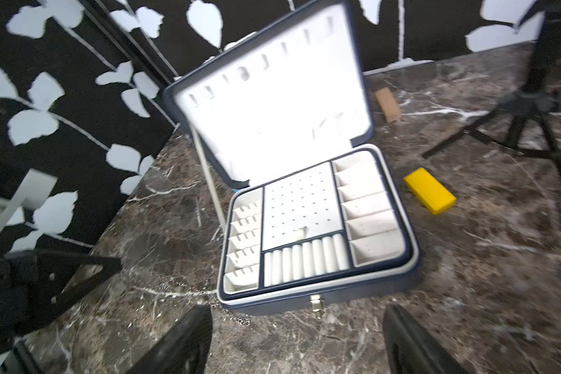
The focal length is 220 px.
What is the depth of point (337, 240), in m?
0.242
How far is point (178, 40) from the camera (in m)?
0.611
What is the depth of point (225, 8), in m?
0.497
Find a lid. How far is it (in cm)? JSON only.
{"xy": [274, 102], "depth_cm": 28.3}
